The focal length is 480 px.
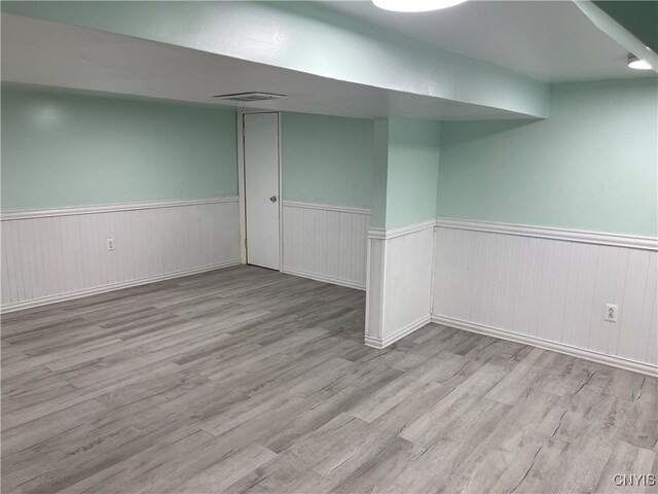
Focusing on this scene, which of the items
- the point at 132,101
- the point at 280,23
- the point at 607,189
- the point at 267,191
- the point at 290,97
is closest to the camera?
the point at 280,23

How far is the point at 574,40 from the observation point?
204 centimetres

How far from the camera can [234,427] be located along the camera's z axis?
2.54 m

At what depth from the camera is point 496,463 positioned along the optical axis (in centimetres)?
229

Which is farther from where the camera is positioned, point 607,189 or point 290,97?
point 607,189

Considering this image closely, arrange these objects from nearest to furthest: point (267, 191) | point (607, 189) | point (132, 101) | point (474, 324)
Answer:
point (607, 189), point (474, 324), point (132, 101), point (267, 191)

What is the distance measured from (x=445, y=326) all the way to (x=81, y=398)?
276cm

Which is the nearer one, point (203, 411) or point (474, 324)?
point (203, 411)

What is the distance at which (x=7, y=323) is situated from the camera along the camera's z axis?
3.98 meters

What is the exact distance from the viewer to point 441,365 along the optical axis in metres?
3.32

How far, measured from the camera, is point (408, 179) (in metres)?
3.65

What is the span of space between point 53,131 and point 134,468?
341cm

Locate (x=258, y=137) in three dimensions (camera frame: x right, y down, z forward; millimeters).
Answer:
(-846, -1315, 5723)

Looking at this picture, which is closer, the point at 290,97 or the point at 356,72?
the point at 356,72

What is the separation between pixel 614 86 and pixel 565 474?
8.02ft

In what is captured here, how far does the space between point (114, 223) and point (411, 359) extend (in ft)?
10.9

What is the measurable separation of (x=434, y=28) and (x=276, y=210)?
399cm

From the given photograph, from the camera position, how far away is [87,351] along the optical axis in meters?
3.47

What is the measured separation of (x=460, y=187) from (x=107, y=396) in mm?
2968

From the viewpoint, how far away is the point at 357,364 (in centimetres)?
331

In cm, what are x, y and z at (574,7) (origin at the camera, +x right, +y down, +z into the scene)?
(81, -78, 156)

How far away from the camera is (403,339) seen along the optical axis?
379 cm

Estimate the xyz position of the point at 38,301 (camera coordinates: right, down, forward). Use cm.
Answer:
(-268, 50, 440)
